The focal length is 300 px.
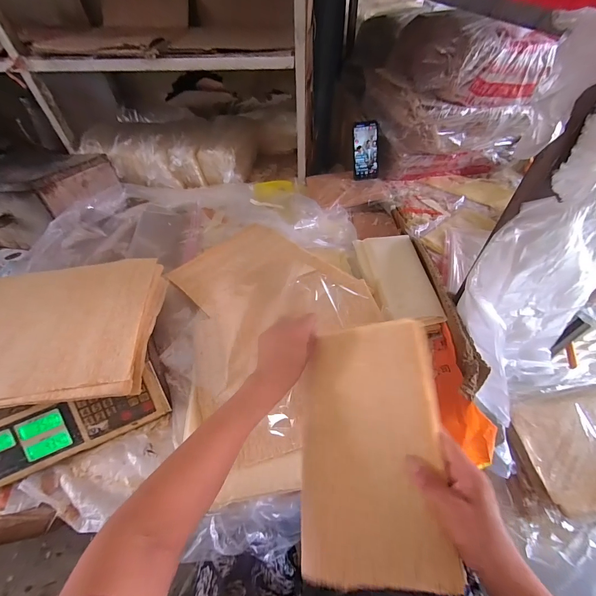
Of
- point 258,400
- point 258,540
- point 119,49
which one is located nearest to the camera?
point 258,400

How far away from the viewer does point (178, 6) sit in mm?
958

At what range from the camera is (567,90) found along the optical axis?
0.296 meters

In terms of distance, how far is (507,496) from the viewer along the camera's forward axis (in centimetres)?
59.6

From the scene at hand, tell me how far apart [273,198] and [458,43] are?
1.855ft

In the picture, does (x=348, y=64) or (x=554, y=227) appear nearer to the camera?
(x=554, y=227)

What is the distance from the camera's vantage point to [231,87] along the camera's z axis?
114.1 centimetres

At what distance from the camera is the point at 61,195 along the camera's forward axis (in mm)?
767

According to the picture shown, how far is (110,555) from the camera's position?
0.242m

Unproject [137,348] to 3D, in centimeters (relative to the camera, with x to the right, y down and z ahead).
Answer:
(-25.7, 8.1, 47.6)

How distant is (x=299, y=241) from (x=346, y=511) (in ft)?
1.843

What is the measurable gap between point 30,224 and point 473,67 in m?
1.202

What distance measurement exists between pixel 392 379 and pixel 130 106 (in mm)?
1366

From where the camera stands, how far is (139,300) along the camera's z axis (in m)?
0.529

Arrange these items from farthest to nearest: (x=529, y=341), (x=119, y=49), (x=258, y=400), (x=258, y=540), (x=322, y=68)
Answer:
(x=322, y=68) > (x=119, y=49) > (x=529, y=341) > (x=258, y=540) > (x=258, y=400)

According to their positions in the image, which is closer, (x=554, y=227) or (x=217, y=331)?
(x=554, y=227)

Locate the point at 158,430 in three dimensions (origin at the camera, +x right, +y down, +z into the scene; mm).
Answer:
(-237, 226, 505)

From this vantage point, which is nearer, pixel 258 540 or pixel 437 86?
pixel 258 540

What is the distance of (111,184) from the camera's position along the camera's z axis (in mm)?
920

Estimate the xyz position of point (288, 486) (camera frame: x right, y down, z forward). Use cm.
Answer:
(-1.4, 28.0, 44.0)

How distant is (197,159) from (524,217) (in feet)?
2.927

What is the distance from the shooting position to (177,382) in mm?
552

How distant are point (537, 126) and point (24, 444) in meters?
0.825
